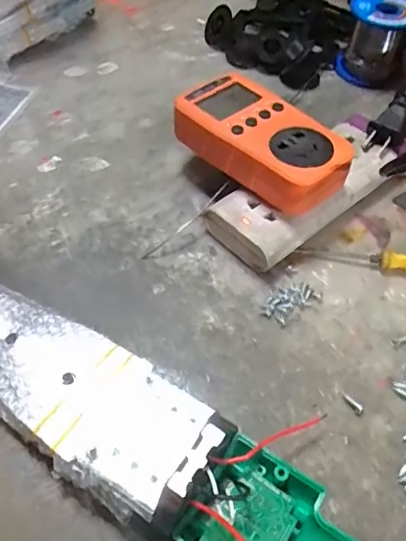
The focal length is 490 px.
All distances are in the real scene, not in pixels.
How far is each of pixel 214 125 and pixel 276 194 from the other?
0.068 m

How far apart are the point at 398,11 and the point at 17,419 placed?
46.6 centimetres

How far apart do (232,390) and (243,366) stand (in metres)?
0.018

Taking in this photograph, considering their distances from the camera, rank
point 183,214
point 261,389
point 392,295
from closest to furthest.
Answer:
point 261,389
point 392,295
point 183,214

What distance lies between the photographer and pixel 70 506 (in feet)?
0.820

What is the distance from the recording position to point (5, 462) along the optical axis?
26.0 cm

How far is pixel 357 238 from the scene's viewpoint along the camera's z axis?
1.220 ft

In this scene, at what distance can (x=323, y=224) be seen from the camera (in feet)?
1.177

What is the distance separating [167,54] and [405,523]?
44.8 cm

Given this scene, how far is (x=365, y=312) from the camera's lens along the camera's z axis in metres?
0.333

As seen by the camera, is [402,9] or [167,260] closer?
[167,260]

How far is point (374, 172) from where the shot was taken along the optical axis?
0.380m

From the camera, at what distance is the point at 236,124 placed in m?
0.344

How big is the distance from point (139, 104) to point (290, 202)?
204 millimetres

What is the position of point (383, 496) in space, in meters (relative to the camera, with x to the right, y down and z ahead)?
(0.096, 0.120, 0.264)

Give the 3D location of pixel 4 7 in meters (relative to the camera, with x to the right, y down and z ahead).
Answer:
(-0.186, -0.246, 0.456)

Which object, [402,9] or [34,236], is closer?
[34,236]

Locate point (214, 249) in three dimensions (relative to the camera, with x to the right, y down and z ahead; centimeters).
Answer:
(0.8, -1.6, 35.7)

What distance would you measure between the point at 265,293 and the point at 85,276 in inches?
4.89

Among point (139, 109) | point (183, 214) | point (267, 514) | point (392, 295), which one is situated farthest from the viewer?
point (139, 109)

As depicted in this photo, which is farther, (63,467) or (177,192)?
(177,192)

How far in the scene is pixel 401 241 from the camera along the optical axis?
374 mm

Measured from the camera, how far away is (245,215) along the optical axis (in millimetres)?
343
